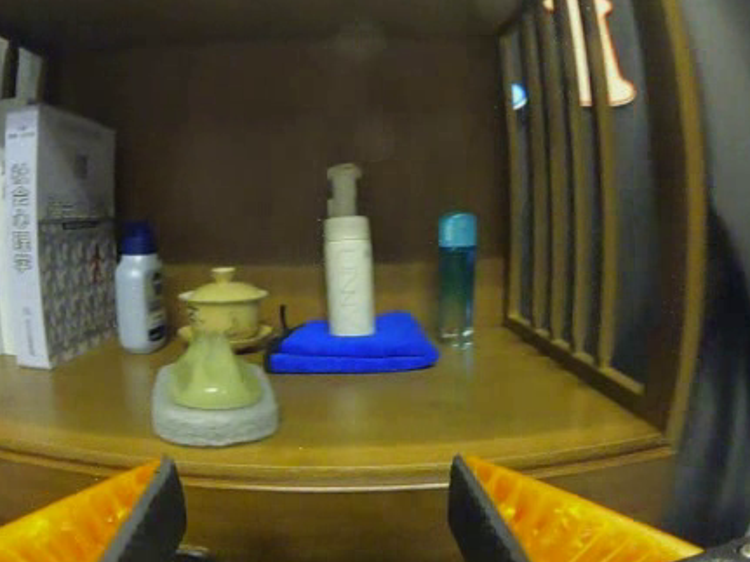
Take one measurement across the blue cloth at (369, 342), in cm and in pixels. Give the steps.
Physical size ≈ 14.0 cm
Edge pixels: (278, 347), (429, 339)
Size in the image = sqrt((429 - 278)^2 + (347 - 339)^2) = 151 px
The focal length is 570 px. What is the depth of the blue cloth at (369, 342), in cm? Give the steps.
Distance = focal length * physical size / size in the image = 570 * 14.0 / 151 = 52.8 cm
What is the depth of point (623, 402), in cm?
31.8
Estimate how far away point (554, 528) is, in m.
0.10
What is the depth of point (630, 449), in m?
0.26
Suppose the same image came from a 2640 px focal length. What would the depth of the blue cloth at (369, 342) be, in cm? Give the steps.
Distance = focal length * physical size / size in the image = 2640 * 14.0 / 151 = 244.8 cm
